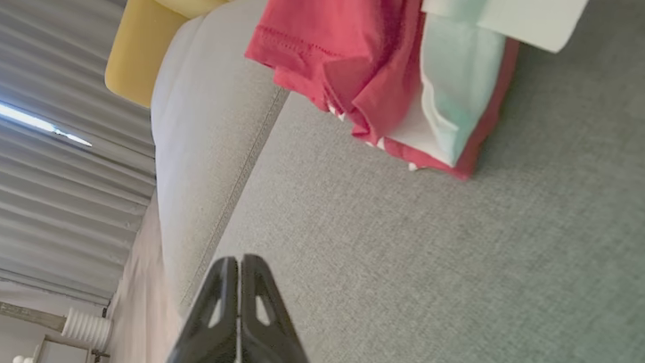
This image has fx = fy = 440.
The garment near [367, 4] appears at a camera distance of 0.173 m.
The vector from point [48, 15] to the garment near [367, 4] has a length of 3.677 m.
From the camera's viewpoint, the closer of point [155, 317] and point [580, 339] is point [580, 339].
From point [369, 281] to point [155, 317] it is 2.152 m.
